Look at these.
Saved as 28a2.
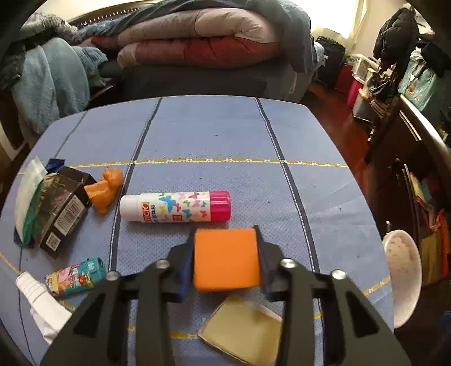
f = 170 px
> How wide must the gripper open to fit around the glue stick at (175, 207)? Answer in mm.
Around 22 millimeters
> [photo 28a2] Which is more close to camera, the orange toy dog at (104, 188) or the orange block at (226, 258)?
The orange block
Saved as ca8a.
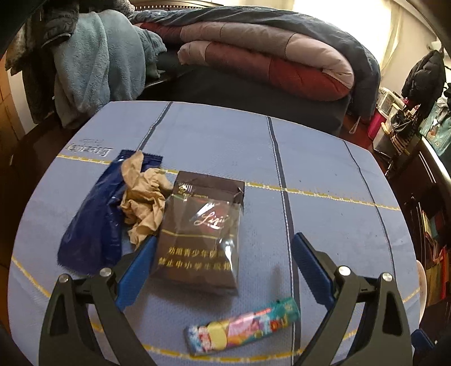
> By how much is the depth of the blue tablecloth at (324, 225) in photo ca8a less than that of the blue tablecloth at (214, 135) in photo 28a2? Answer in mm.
46 millimeters
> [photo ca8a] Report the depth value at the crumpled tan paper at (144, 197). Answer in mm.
Around 111 millimeters
